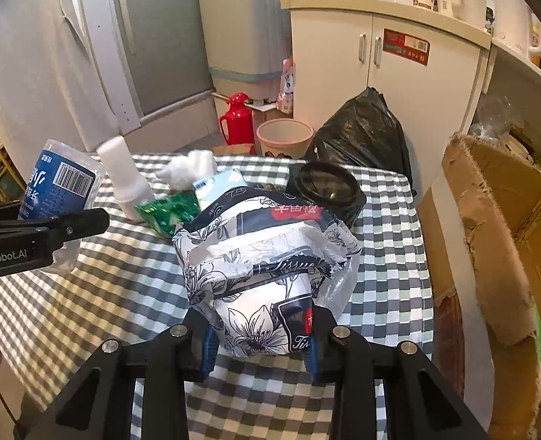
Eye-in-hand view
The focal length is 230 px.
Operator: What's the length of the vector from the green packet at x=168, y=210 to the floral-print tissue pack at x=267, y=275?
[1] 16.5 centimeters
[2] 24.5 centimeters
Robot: 1
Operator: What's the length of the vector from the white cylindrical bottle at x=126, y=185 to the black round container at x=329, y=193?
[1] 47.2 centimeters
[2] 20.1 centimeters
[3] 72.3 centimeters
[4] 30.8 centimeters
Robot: 2
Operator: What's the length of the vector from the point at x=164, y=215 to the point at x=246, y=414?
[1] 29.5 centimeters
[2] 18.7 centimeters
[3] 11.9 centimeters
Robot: 2
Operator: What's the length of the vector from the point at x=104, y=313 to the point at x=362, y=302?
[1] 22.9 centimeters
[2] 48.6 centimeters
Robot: 1
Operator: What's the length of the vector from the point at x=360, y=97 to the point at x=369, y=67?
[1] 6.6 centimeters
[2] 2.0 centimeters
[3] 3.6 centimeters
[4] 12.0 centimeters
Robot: 4
